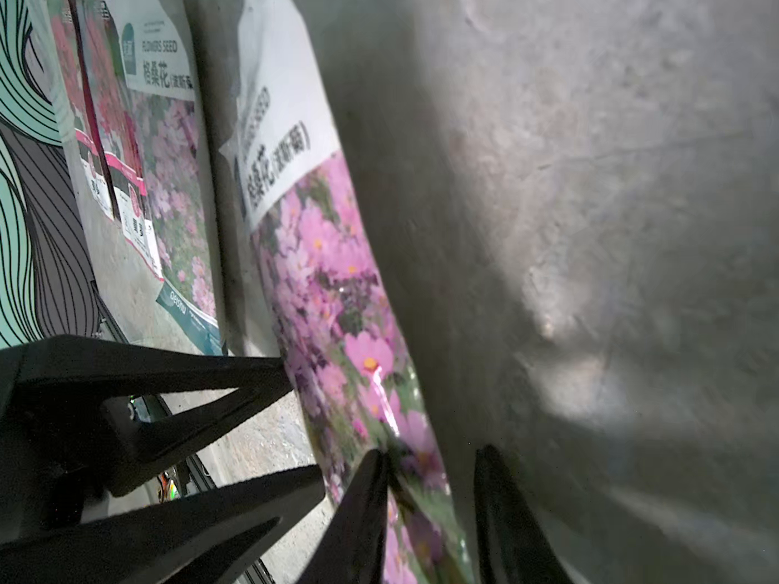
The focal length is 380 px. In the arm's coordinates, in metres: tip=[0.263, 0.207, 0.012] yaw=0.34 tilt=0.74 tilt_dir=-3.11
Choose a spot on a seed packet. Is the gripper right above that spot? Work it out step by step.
Seed packet: pixel (59, 1)
Where the gripper would land: (425, 468)
Gap right in the picture ≈ -0.386 m
Gap up in the picture ≈ 0.176 m
Picture right, in the arm's axes = (cos(yaw), sin(yaw)) = (cos(0.34), sin(0.34)) = (0.943, 0.333)
Picture up, in the arm's axes = (-sin(yaw), cos(yaw)) = (-0.333, 0.943)
Move = gap right × picture right + gap up × picture up = -0.386 × (0.943, 0.333) + 0.176 × (-0.333, 0.943) = (-0.423, 0.037) m
New position = tip + move = (0.263, 0.207) + (-0.423, 0.037) = (-0.160, 0.244) m
Length of the move = √((-0.423)² + 0.037²) = 0.425 m
Lined up (within 0.02 m)? 0.425 ≥ 0.02, so no
